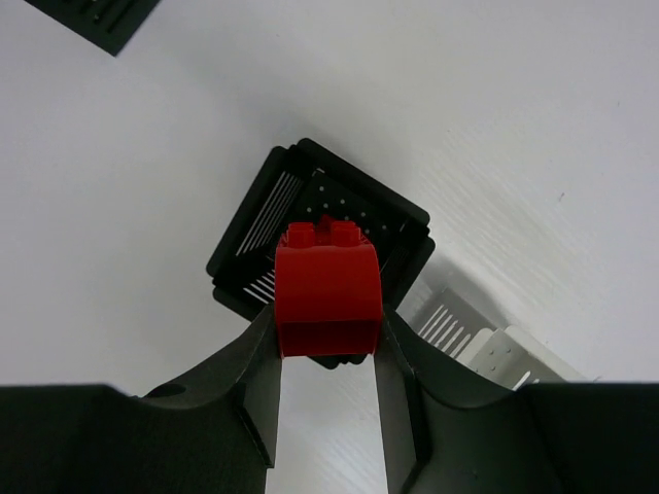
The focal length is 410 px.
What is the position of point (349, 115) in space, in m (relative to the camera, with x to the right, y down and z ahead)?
(0.009, -0.095, 0.281)

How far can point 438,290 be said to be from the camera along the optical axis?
0.953 feet

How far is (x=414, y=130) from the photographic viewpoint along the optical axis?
0.918ft

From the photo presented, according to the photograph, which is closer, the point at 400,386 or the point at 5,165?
the point at 400,386

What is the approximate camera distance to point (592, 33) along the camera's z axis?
0.267 meters

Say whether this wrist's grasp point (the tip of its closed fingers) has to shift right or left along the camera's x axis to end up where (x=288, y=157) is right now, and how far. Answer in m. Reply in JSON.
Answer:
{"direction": "left", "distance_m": 0.020}

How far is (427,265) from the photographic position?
289 mm

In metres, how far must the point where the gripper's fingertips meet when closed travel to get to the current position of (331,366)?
0.056

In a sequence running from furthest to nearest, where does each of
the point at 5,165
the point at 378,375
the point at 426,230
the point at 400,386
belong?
the point at 5,165 → the point at 426,230 → the point at 378,375 → the point at 400,386

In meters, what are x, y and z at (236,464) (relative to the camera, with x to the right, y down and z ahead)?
(-0.018, 0.038, 0.071)

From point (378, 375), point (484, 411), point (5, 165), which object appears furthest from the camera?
point (5, 165)

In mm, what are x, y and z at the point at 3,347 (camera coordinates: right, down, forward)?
(-262, 75, 314)

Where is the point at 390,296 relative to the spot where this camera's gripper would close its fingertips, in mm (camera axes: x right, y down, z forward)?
(27, -1, 38)

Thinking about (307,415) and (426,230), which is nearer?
(426,230)

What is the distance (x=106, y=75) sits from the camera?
0.288m

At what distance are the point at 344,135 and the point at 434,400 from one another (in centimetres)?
24.5

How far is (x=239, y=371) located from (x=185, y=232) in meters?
0.234

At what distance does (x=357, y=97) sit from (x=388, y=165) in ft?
0.169

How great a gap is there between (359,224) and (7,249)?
26.9cm

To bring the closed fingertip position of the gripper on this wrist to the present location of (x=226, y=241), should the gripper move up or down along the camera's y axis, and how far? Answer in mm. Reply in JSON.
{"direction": "up", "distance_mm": 26}

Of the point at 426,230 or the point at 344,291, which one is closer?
the point at 344,291

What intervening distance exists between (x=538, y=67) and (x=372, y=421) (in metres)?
0.277

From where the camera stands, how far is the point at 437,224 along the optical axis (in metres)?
0.285

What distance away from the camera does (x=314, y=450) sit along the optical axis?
0.309m

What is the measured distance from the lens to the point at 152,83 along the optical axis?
0.287 metres

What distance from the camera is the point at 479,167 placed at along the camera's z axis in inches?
11.02

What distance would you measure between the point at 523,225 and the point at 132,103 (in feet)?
0.957
